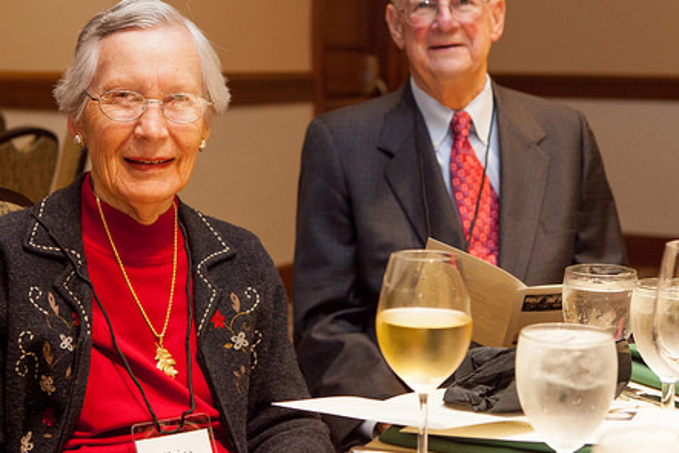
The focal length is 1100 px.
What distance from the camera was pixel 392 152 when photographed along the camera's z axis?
2.28 meters

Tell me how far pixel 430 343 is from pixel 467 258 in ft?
1.43

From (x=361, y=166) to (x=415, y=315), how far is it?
120 cm

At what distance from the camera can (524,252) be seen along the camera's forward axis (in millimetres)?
2232

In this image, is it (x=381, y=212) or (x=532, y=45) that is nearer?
(x=381, y=212)

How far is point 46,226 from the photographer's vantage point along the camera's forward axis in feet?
4.92

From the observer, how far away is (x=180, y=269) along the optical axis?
160cm

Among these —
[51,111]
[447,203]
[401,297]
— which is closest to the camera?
[401,297]

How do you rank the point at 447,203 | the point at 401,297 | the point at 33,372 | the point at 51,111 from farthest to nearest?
the point at 51,111
the point at 447,203
the point at 33,372
the point at 401,297

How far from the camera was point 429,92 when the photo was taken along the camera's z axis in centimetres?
237

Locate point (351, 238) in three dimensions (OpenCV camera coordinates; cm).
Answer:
(2, 2, 225)

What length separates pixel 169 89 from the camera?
5.04 feet

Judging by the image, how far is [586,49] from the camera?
6.89 m

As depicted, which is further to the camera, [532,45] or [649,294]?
[532,45]

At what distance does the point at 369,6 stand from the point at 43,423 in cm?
526

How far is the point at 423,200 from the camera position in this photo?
7.35ft

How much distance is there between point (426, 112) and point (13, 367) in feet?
3.96

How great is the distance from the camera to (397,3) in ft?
8.01

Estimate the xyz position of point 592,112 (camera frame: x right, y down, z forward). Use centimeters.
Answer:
(159, -72, 694)

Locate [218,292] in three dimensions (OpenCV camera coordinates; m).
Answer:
(-0.17, 0.10, 1.58)

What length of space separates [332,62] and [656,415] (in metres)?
4.77

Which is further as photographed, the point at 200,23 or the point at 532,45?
the point at 532,45

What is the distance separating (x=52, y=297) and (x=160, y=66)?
0.35m
